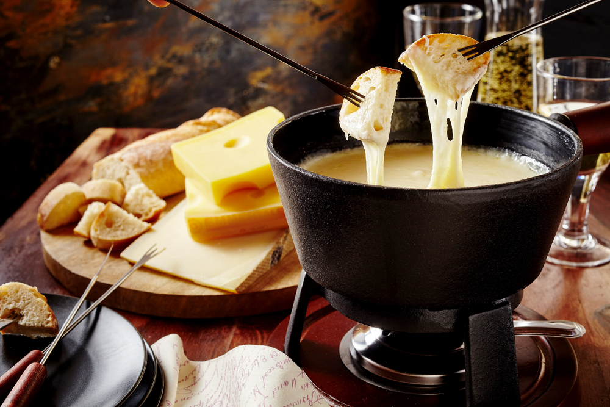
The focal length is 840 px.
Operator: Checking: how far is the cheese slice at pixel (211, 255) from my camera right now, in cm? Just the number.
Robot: 71.1
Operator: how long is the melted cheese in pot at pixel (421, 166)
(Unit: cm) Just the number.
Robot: 16.8
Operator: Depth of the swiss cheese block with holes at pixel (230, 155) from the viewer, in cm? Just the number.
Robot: 79.4
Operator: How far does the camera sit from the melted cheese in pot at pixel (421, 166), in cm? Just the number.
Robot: 58.0
